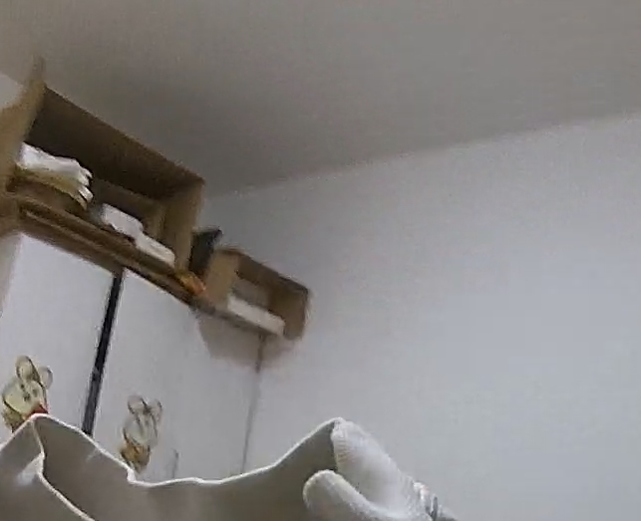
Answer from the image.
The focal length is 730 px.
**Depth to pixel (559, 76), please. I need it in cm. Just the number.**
228.2

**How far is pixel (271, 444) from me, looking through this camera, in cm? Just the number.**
279.2

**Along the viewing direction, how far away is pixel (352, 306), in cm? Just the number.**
280.2

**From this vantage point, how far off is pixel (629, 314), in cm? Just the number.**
210.0

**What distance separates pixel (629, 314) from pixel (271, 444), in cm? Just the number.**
143.1

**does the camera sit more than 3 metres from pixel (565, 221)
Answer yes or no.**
No.

